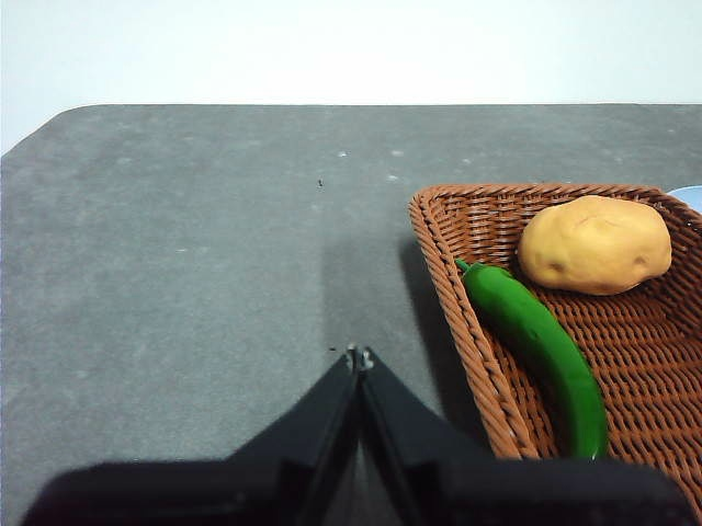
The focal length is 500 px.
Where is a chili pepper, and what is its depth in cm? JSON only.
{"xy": [520, 320], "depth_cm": 27.0}
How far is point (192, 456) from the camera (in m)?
0.239
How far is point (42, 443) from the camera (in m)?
0.242
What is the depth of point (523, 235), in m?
0.334
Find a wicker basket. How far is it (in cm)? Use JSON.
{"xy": [640, 334], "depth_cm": 30.3}
